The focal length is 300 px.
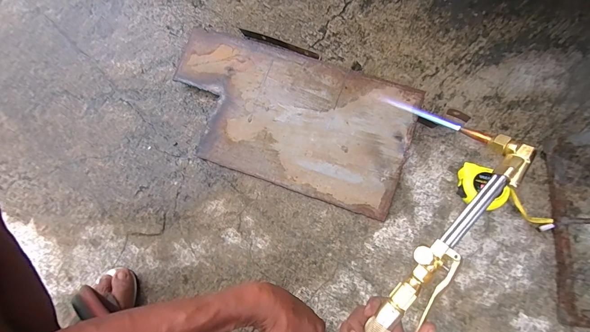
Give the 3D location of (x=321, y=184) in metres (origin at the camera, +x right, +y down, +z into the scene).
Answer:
(0.050, 0.035, 0.556)

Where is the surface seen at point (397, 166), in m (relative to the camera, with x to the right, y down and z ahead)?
(0.190, 0.001, 0.547)

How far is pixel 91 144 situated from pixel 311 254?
0.500 m

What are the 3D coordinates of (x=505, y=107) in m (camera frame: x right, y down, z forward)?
(0.417, -0.115, 0.585)

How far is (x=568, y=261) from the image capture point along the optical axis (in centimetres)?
49.7

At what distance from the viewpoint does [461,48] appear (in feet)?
2.052

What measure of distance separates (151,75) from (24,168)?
31.6 centimetres

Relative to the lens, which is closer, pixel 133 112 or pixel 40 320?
pixel 40 320

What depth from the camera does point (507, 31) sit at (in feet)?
2.059

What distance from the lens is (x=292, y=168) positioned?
565mm

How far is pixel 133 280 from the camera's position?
0.521 meters

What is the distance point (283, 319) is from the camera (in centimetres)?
33.8

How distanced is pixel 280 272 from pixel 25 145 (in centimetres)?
59.2

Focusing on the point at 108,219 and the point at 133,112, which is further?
the point at 133,112

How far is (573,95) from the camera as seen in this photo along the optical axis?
1.909 feet

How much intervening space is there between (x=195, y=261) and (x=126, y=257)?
0.130 m

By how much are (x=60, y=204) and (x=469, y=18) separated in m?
0.929

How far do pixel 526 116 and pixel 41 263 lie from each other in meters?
0.968

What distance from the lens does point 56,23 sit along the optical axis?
686 mm

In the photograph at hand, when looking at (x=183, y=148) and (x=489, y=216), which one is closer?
(x=489, y=216)

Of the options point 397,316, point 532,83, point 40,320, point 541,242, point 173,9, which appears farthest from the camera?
point 173,9

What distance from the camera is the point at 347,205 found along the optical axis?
54.9 cm

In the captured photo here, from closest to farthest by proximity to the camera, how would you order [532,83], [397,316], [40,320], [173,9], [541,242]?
1. [40,320]
2. [397,316]
3. [541,242]
4. [532,83]
5. [173,9]
